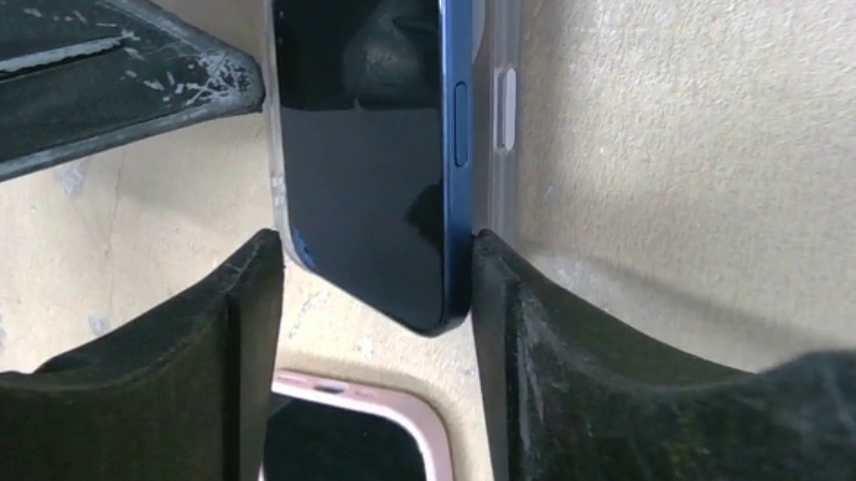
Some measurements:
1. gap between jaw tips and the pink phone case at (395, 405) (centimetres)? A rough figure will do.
Approximately 6 centimetres.
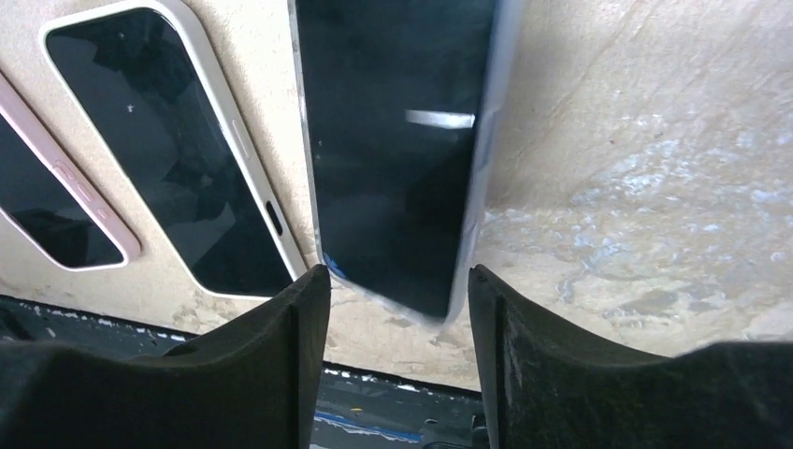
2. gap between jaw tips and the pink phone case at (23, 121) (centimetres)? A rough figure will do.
Approximately 21 centimetres.
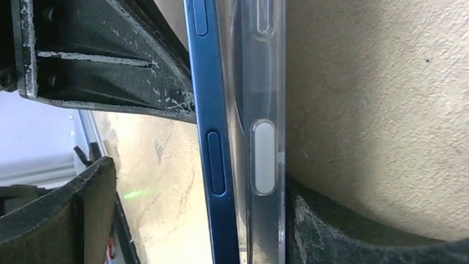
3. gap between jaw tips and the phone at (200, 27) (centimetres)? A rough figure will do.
Approximately 8 centimetres.
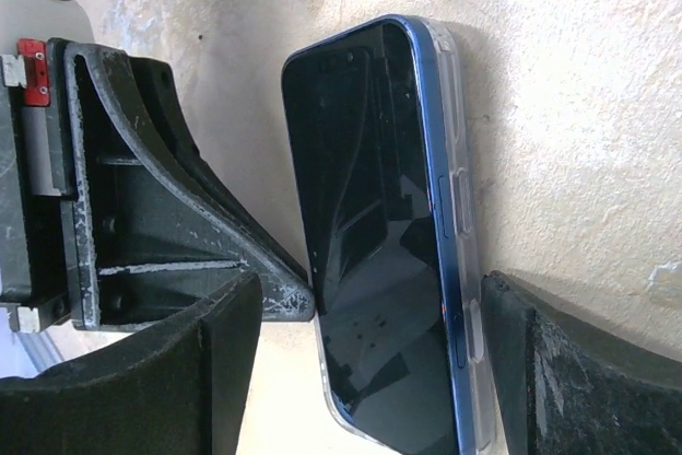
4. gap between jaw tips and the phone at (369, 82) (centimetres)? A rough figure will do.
Approximately 6 centimetres.
